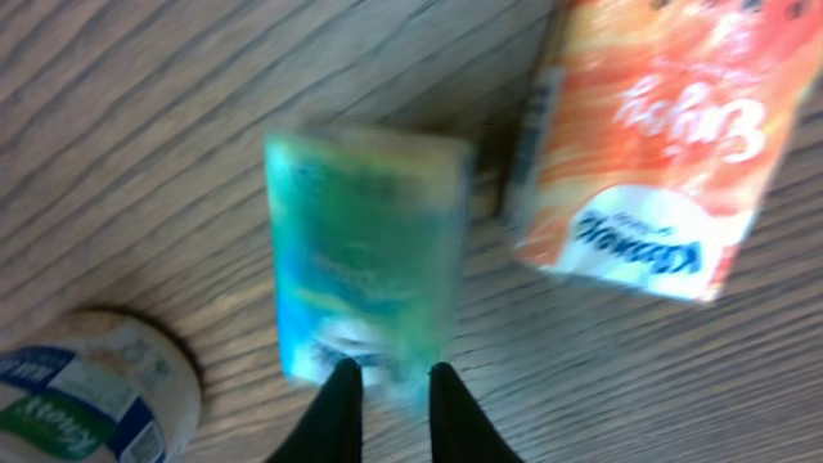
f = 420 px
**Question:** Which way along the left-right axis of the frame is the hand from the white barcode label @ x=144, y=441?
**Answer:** Right

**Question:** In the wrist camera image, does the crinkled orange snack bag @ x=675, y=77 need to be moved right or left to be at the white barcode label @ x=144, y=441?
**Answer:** Left

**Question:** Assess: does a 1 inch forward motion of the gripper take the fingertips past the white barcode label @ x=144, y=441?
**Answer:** Yes

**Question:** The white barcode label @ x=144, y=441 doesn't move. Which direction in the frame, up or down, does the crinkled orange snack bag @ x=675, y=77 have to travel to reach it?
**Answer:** Down

